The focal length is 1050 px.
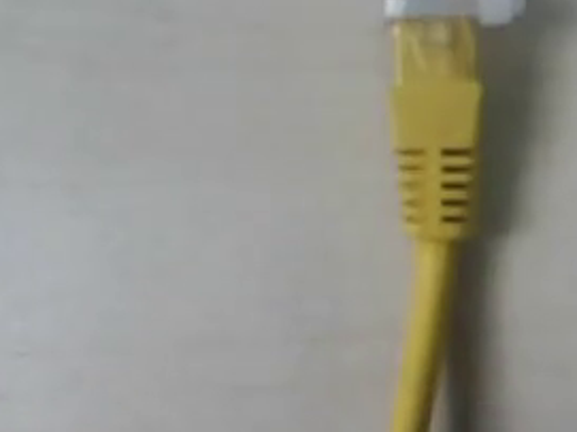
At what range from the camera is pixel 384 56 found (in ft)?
0.44

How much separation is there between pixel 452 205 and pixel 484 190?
1.3cm

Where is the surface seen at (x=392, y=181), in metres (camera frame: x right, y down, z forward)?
(0.013, -0.004, 0.132)

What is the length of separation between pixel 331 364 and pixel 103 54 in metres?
0.05

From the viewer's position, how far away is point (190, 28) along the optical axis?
0.464 feet

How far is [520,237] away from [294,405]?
36mm

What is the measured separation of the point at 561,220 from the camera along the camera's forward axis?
12.6 centimetres

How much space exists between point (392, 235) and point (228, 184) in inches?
0.89

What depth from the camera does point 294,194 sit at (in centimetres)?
13.5

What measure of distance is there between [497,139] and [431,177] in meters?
0.02

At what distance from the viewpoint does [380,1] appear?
5.31 inches

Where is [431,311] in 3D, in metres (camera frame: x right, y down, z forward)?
(0.017, 0.011, 0.122)

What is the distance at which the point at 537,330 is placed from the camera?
0.12 metres

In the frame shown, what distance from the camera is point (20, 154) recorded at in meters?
0.15

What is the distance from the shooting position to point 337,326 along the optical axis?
13.2 cm

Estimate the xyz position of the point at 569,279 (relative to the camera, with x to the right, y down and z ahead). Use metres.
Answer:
(0.034, 0.008, 0.125)

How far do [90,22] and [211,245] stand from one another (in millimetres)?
34

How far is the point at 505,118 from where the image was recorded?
12.9cm
